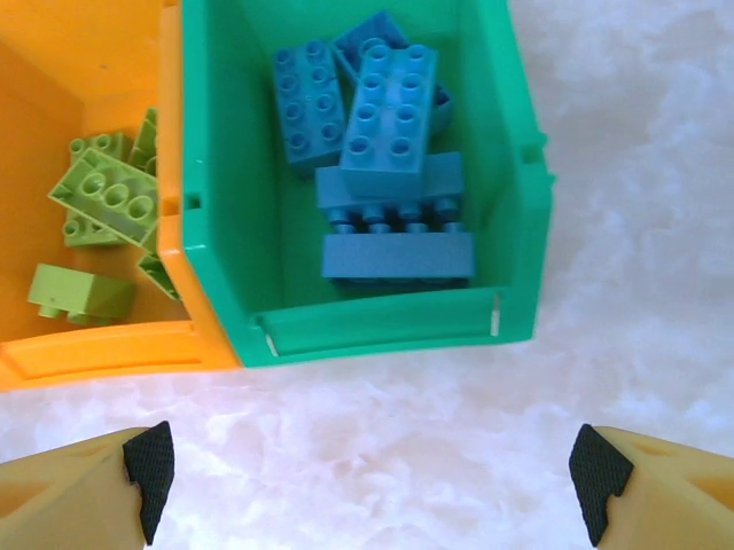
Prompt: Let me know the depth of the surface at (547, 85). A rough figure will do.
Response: 0.23 m.

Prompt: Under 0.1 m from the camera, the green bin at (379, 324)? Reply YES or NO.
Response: NO.

